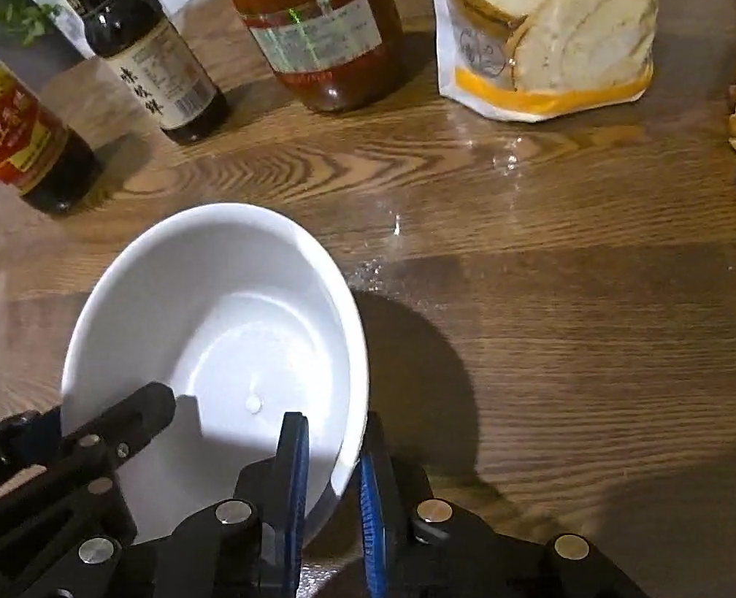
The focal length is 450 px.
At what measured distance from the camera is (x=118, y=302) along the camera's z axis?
0.145m

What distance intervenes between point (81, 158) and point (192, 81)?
108 mm

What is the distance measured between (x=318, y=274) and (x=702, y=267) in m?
0.146

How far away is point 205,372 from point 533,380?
0.399ft

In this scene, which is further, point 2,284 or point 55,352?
point 2,284

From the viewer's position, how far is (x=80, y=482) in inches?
3.81

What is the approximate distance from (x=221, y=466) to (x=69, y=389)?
63mm

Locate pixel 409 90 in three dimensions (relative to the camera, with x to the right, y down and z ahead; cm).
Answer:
(2.3, -10.8, 21.6)

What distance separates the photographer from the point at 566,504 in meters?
0.123

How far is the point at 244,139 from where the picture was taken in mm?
234

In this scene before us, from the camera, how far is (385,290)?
17.2cm

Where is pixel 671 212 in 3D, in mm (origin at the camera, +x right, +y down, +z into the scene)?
(126, -35, 152)

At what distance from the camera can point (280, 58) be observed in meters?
0.184

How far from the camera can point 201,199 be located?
223 millimetres

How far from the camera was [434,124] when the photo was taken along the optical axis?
0.202 meters

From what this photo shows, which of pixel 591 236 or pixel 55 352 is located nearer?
pixel 591 236

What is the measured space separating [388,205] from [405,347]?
63 millimetres

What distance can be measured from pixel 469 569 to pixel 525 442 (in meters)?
0.079

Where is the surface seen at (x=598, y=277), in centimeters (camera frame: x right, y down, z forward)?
(8.6, -0.8, 15.1)

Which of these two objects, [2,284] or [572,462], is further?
[2,284]

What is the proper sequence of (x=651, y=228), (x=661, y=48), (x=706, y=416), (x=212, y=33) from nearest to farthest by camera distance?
(x=706, y=416)
(x=651, y=228)
(x=661, y=48)
(x=212, y=33)

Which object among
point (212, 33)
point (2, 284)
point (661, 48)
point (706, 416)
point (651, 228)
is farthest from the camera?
point (212, 33)

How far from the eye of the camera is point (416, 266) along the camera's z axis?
0.568ft
